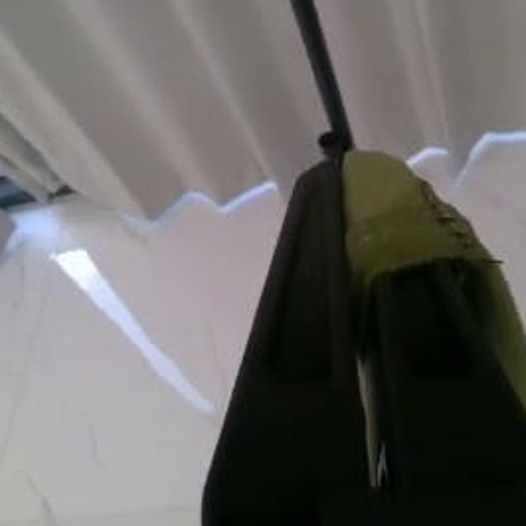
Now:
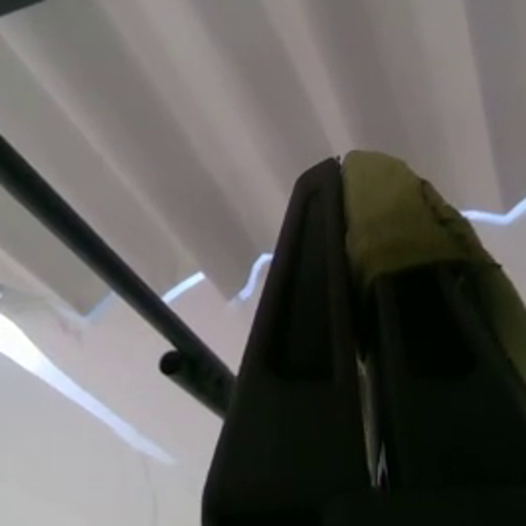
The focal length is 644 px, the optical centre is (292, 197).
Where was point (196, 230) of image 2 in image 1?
[271, 135]
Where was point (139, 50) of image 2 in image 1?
out of view
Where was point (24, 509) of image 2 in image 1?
[99, 384]
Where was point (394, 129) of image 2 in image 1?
[464, 41]
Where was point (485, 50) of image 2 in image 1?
out of view
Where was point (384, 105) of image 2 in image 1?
[459, 15]
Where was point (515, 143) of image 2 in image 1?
out of view
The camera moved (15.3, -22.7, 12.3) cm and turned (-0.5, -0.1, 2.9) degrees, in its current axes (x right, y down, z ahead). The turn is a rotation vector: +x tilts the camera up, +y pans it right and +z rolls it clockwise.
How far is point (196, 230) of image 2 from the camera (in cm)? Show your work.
Same point in image 1: (271, 135)
Lens distortion: small
With the camera's turn undone = (271, 135) rotated by (0.5, 0.1, -2.9) degrees = (269, 130)
Shift in y = 130 - 230 = -100 px
Pixels from centre = 130 - 197 = -67 px
Depth = (focal length * move down - pixels from centre * move ahead) / shift = (644 * (-22.7) - (-67) * 12.3) / (-100) = (-14618.8 - (-824.1)) / (-100) = -13794.7 / (-100) = 137.9 cm
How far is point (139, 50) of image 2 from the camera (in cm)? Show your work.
Same point in image 1: out of view, so can't triangulate
Depth by eye: about 106.1 cm
